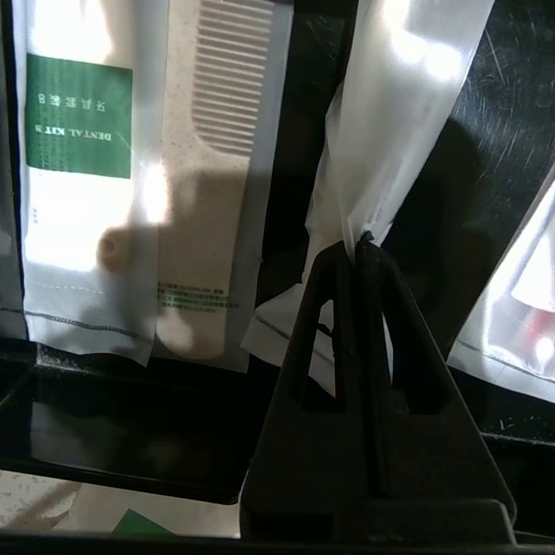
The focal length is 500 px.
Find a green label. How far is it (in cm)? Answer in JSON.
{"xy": [79, 93], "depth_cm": 12.5}
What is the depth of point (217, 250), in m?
0.14
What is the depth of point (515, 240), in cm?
14.7
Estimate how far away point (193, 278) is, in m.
0.15
